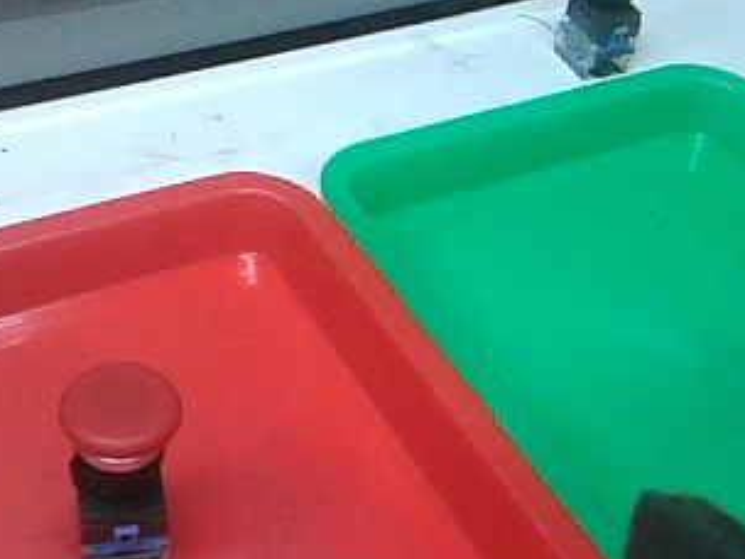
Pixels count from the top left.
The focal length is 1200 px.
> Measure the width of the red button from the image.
3.7 centimetres
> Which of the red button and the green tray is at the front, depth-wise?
The red button
